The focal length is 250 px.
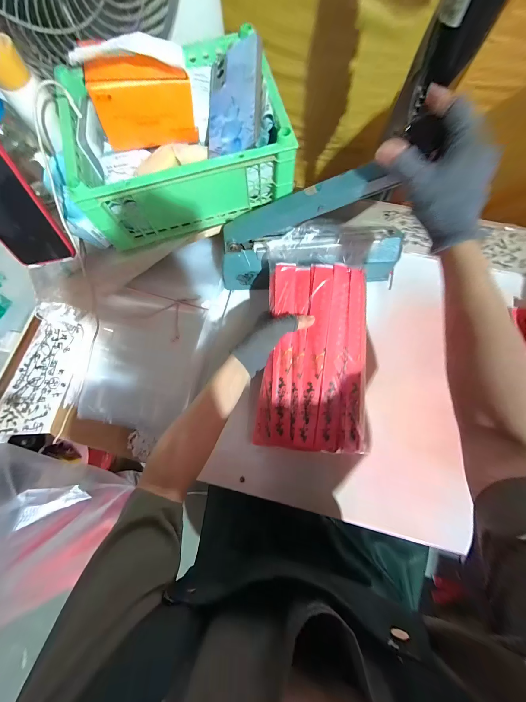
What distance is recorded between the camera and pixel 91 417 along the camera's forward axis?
1.403 feet

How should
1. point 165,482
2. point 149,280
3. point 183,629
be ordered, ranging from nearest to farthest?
point 183,629 → point 165,482 → point 149,280

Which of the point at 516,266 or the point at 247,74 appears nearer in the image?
the point at 247,74

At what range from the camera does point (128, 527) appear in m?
0.241

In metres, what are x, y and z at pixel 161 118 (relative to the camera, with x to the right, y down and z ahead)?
(-0.133, -0.306, 0.325)

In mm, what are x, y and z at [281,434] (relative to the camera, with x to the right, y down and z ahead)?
(27, 124, 366)

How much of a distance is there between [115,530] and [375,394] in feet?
1.546

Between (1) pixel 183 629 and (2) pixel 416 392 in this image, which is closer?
(1) pixel 183 629

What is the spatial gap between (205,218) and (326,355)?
0.923 feet

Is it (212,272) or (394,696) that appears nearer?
(394,696)

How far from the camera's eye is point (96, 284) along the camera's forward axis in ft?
1.290

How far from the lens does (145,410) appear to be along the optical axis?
43.6cm

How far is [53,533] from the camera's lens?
1.500 ft

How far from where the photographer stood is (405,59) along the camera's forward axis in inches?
20.08

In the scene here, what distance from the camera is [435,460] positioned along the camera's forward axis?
389 millimetres

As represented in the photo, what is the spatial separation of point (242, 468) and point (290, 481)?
7.9cm

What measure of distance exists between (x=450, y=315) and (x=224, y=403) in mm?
289

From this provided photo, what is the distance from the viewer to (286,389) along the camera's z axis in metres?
0.364

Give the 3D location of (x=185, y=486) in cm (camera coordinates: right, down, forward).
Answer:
(-9.9, 17.4, 31.7)

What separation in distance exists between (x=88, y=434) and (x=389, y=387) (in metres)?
0.558

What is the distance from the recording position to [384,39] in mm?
508

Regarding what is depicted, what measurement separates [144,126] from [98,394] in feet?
1.363

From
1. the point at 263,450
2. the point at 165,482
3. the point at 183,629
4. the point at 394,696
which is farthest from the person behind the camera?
the point at 263,450
